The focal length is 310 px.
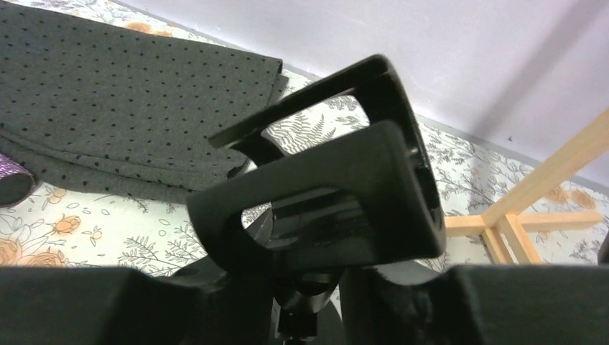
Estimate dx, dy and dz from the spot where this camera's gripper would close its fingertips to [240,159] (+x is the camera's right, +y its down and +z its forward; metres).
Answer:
(-0.069, -0.036, 0.176)

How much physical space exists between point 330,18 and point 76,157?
327 millimetres

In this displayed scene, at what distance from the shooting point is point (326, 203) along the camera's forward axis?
74mm

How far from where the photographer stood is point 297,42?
438 mm

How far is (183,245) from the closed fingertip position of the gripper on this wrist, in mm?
179

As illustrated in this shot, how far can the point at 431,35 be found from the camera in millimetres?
365

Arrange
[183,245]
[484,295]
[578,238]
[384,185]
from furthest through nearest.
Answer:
[578,238] → [183,245] → [384,185] → [484,295]

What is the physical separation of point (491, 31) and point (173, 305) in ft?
1.349

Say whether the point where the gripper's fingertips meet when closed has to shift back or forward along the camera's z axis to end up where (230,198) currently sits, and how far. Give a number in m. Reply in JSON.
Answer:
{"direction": "back", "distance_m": 0.086}

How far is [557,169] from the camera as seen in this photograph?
0.243 metres

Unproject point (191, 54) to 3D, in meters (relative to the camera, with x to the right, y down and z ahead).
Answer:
(-0.154, -0.161, 0.410)

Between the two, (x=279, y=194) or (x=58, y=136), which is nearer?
(x=279, y=194)

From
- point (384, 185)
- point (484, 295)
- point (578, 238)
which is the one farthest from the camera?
point (578, 238)

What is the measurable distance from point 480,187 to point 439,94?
136mm

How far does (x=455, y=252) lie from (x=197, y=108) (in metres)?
0.322

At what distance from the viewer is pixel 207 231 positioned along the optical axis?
67 mm

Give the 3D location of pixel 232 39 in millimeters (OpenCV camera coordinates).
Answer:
(-115, -209, 475)

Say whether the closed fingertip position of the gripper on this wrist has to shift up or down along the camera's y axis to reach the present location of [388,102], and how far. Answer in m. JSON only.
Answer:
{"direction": "up", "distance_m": 0.036}

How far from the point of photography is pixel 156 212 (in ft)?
0.974

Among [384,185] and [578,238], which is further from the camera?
[578,238]

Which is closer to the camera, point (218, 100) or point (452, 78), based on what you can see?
point (218, 100)

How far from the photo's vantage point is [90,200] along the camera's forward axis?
294 mm

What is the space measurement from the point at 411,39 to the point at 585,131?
0.219 m

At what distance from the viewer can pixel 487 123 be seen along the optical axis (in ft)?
1.378

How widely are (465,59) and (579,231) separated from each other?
0.238 m

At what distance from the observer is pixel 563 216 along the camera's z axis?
13.50 inches

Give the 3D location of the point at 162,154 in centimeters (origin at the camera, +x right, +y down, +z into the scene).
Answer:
(-14.5, -2.2, 30.9)
